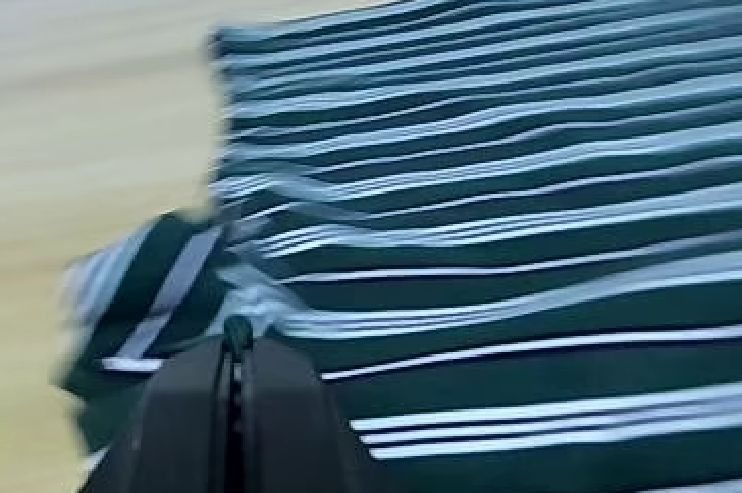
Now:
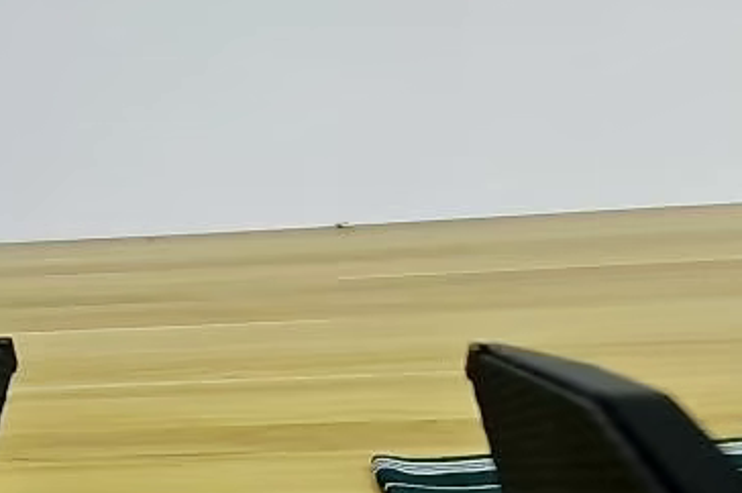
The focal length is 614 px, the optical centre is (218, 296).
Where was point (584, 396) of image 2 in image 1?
on the gripper
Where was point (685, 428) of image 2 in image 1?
on the gripper
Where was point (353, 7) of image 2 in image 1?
out of view
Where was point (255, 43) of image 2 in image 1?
out of view
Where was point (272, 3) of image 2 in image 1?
out of view
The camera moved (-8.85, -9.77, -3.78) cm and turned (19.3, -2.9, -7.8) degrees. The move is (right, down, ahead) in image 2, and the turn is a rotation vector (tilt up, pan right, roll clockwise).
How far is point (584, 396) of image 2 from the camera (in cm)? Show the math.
Same point in image 1: it moves with the camera, so can't triangulate
Depth by eye ≈ 6.8 cm
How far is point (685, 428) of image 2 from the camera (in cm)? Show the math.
Same point in image 1: it moves with the camera, so can't triangulate
Depth by eye ≈ 6.2 cm
